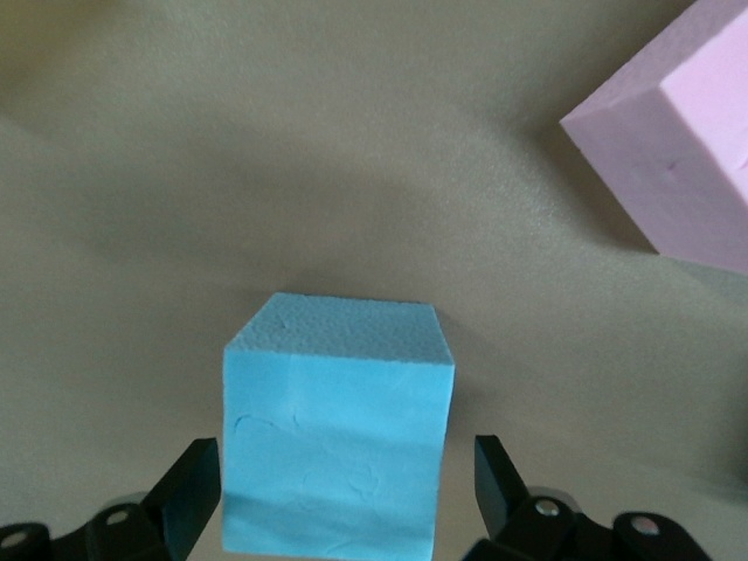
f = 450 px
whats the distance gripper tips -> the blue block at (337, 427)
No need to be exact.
6 centimetres
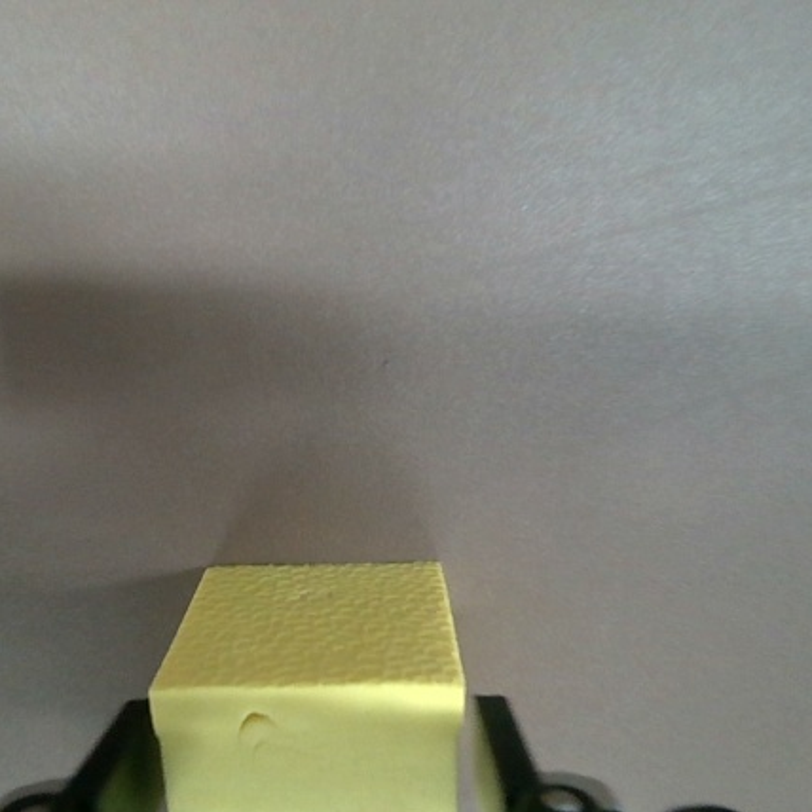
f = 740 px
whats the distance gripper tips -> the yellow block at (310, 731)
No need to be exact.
3 centimetres
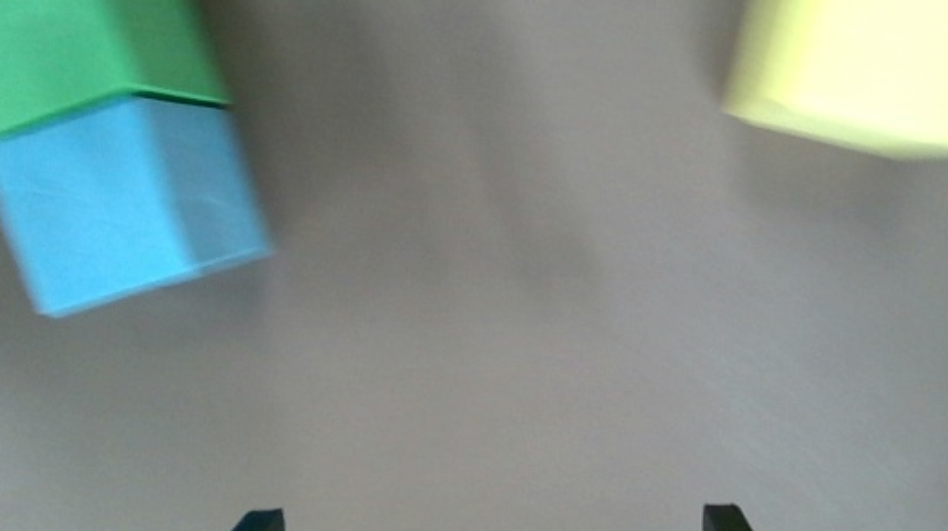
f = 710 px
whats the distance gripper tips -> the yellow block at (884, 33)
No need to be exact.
18 centimetres
